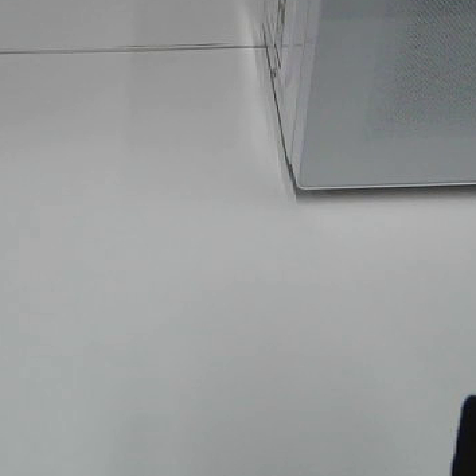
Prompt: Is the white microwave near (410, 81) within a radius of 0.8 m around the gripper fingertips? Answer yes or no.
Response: Yes

